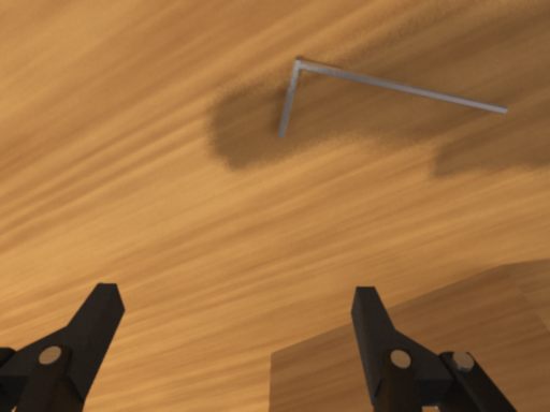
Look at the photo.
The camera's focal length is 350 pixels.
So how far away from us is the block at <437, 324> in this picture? 0.179 m
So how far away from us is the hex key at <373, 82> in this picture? 0.129 m
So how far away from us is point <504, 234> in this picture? 0.170 m
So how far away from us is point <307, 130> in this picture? 0.143 m
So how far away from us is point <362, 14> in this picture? 0.119 m
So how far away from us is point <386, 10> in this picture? 0.118 m
